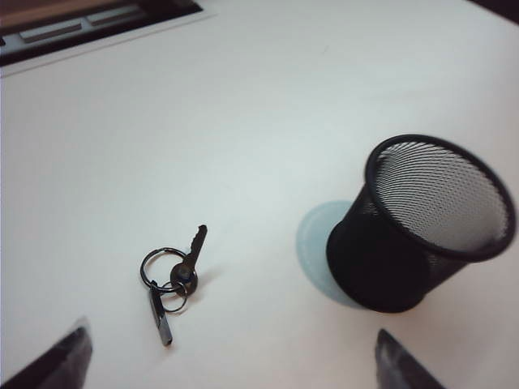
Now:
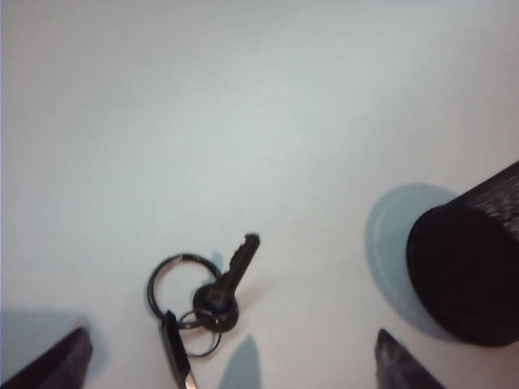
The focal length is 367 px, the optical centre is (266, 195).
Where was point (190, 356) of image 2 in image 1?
[166, 311]
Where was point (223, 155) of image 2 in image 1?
[197, 186]
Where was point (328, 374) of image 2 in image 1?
[262, 325]
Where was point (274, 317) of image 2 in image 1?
[226, 289]
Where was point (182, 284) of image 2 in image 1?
[164, 267]
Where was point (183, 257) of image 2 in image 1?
[166, 250]
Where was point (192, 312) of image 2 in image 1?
[169, 282]
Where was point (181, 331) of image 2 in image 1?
[161, 296]
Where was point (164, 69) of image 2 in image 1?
[160, 134]
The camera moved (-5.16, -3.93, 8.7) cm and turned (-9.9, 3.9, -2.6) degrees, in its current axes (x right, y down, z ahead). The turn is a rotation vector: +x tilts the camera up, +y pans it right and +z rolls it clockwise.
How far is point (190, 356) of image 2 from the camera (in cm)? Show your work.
Match in image 1: (166, 311)
Lens distortion: small
Corrected for the turn = (166, 311) rotated by (9.9, -3.9, 2.6) degrees = (139, 241)
Parallax in y = 241 - 356 = -115 px
Pixels from centre = 241 - 195 = 46 px
Depth = (focal length * move down - pixels from centre * move ahead) / parallax = (367 * (-3.93) - 46 * 8.7) / (-115) = (-1442.31 - 400.2) / (-115) = -1842.51 / (-115) = 16.0 cm
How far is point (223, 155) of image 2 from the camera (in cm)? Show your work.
Match in image 1: (197, 186)
Lens distortion: small
Corrected for the turn = (197, 186) rotated by (9.9, -3.9, 2.6) degrees = (171, 117)
Parallax in x = 171 - 223 = -52 px
Pixels from centre = 171 - 266 = -95 px
Depth = (focal length * move right - pixels from centre * move ahead) / parallax = (367 * (-5.16) - (-95) * 8.7) / (-52) = (-1893.72 - (-826.5)) / (-52) = -1067.22 / (-52) = 20.5 cm
